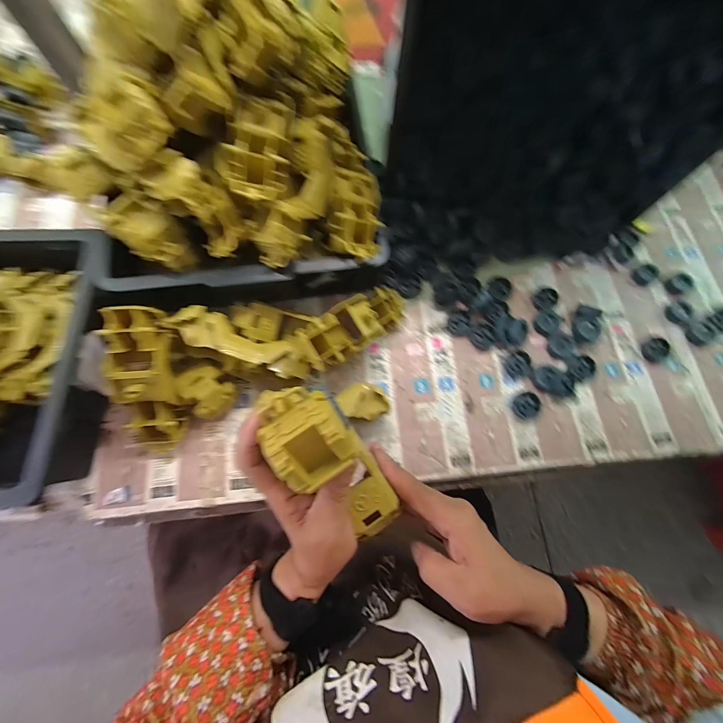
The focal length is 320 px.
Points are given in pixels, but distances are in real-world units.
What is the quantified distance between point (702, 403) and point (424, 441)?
1.256 feet

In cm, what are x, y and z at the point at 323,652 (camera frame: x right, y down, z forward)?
(-3.8, 29.0, 31.7)

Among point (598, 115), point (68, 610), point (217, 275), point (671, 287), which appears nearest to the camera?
point (217, 275)

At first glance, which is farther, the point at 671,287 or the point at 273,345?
the point at 671,287

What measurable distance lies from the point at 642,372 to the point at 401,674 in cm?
47.6

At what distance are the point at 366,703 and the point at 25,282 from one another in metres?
0.587

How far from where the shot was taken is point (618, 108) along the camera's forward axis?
0.421m

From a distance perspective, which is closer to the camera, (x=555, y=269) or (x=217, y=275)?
(x=217, y=275)

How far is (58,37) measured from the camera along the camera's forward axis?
16.16 inches

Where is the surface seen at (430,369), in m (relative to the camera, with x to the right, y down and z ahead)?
(0.100, 0.011, 0.459)

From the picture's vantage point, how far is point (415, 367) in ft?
1.509

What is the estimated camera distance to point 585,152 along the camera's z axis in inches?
17.26

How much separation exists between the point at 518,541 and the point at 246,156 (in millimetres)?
1200

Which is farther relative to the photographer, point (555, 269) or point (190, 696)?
point (555, 269)

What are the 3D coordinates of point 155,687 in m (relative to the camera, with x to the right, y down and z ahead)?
(-0.169, 0.268, 0.261)

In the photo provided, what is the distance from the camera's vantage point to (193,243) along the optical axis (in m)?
0.372

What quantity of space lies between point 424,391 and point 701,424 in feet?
1.215

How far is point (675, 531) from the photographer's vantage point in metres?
0.946

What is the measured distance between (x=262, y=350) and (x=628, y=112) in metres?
0.572

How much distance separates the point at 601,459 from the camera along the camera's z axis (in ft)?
1.389

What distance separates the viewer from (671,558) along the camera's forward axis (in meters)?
1.019

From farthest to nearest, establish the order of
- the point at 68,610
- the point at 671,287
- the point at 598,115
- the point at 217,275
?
the point at 68,610 > the point at 671,287 > the point at 598,115 > the point at 217,275

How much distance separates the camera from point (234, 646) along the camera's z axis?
0.254 meters
